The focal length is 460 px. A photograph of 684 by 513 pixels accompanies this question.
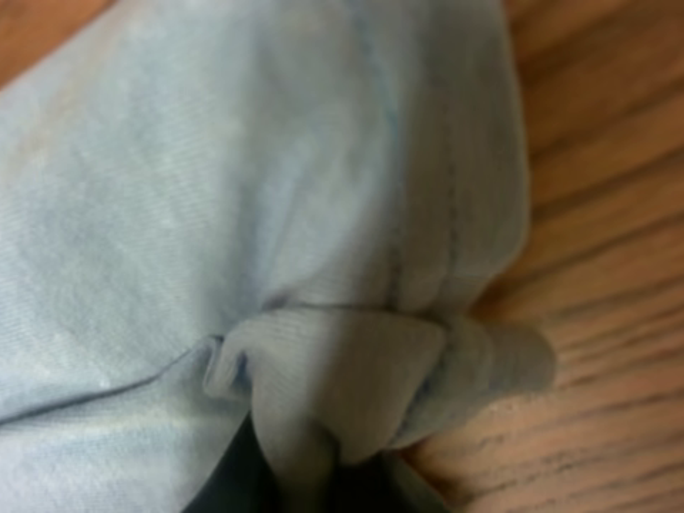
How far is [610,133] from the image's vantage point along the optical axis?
76 millimetres

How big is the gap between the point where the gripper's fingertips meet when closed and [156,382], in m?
0.032

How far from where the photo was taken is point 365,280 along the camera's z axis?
3.24 inches

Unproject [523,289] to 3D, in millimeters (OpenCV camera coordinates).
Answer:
(32, 6, 86)

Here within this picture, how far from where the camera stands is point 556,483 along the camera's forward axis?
10.1 centimetres

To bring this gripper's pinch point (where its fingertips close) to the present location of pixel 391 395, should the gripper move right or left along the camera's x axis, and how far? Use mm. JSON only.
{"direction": "right", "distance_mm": 17}

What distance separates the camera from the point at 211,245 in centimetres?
8.5

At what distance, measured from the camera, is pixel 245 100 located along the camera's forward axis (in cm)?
7.6

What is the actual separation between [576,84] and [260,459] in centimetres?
7.4

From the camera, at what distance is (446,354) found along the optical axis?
8.7 centimetres

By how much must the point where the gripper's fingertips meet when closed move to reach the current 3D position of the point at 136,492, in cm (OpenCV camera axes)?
(-4.1, 2.2, 1.2)

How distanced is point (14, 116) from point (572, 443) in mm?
126

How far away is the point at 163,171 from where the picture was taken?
8.0 cm

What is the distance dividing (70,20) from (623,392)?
122 millimetres

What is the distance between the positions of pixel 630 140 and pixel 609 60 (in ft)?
0.042

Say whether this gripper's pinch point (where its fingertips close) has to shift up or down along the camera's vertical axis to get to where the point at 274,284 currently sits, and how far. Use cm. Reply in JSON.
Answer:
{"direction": "up", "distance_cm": 2.9}

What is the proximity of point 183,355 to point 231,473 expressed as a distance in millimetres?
39

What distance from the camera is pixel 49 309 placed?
0.296ft

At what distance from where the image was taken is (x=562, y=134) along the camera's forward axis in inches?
3.03

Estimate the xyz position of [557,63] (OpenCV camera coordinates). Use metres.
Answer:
(0.033, -0.030, 0.073)

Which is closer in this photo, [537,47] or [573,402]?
[537,47]

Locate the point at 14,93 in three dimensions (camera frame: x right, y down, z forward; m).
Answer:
(-0.061, -0.030, 0.080)
